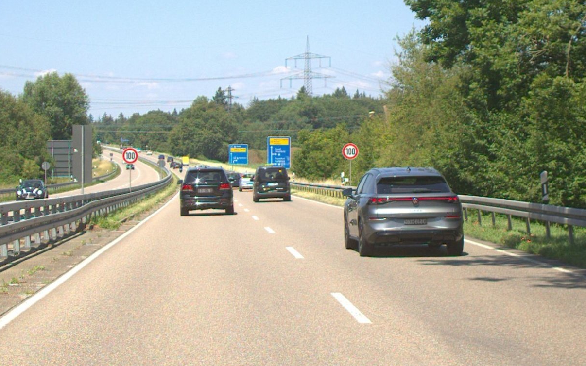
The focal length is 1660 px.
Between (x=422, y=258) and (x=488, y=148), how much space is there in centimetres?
3153

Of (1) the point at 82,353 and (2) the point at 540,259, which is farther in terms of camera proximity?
(2) the point at 540,259

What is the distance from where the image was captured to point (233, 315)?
17.5 metres

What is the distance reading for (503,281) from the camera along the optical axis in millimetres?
22300

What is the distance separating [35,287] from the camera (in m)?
21.7

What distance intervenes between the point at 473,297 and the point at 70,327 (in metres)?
5.65

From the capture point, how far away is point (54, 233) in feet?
119

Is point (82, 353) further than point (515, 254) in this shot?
No

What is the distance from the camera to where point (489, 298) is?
19.7 meters

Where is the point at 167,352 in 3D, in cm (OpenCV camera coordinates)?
(-105, 142, 1395)

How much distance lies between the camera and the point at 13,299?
19.7 m

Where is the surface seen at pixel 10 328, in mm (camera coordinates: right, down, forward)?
(-2715, 1395, 15934)

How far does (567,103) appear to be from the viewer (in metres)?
48.3

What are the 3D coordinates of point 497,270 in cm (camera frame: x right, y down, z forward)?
(300, 128, 2456)

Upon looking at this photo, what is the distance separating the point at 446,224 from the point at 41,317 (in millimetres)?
11502

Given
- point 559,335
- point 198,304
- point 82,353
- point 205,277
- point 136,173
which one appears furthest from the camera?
point 136,173

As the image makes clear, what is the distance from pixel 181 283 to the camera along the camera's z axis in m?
22.5

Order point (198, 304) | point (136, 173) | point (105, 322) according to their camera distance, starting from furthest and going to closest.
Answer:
point (136, 173) > point (198, 304) > point (105, 322)

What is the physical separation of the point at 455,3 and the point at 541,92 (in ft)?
17.4

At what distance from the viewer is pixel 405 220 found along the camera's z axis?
2742cm

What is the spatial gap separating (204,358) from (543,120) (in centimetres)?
3903

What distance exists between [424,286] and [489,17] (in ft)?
103

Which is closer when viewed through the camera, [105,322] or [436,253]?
[105,322]
